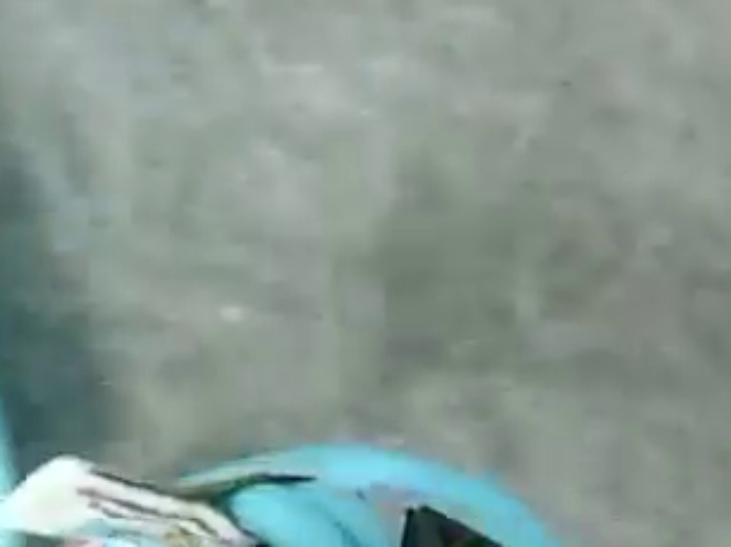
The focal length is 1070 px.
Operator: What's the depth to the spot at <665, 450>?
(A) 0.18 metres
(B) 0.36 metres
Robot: A
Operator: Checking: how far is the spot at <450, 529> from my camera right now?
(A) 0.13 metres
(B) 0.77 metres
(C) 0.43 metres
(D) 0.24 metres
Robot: A
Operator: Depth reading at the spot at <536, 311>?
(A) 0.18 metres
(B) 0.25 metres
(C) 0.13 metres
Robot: A
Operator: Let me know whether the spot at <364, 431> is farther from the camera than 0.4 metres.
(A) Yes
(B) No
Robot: B
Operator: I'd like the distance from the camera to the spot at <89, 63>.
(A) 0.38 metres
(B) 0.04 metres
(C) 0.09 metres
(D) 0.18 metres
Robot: D
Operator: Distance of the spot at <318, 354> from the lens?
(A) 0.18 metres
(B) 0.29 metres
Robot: A
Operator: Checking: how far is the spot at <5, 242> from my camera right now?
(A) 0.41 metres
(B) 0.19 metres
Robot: B
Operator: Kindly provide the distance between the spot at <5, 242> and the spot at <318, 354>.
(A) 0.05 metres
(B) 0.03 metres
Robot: A
